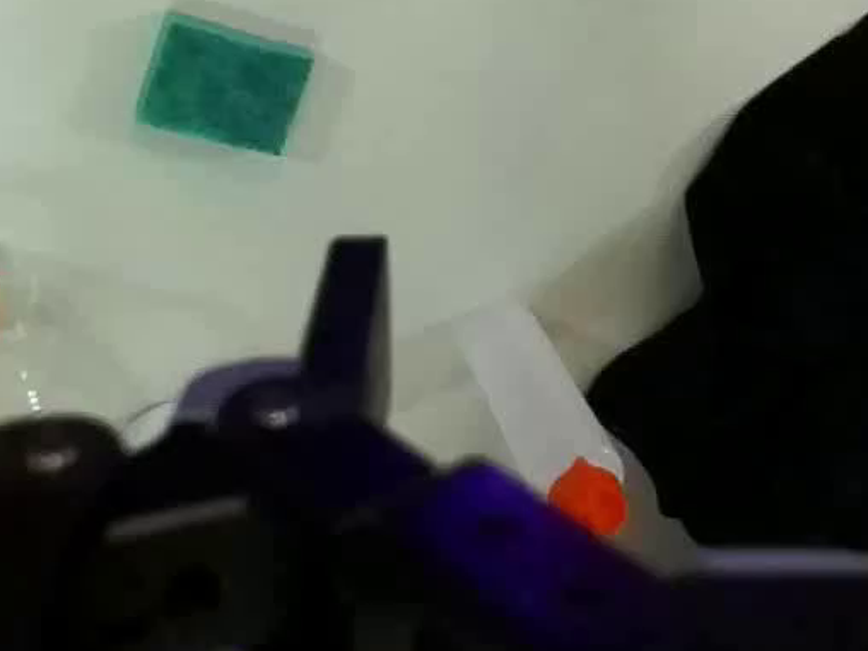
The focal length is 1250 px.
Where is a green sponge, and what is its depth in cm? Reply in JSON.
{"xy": [224, 82], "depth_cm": 67.5}
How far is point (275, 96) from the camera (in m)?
0.687
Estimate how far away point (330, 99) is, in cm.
71.4
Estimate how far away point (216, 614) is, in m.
0.115
